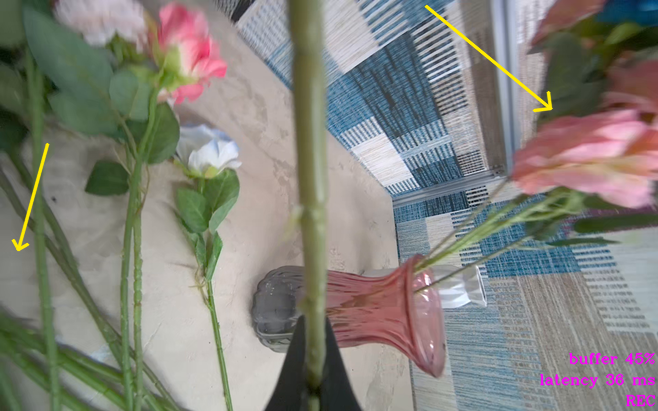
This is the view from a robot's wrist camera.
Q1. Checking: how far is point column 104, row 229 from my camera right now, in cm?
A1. roughly 21.1 cm

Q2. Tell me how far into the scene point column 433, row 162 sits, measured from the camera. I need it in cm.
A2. roughly 75.3 cm

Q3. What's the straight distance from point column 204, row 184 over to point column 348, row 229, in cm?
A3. roughly 37.2 cm

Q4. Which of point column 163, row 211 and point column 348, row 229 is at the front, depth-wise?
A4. point column 163, row 211

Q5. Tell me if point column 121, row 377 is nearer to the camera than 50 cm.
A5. yes

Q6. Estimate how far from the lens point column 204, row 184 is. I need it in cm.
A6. roughly 27.8 cm

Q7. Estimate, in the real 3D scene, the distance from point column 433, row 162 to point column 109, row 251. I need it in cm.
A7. roughly 80.3 cm

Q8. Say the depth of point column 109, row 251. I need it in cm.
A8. roughly 21.0 cm

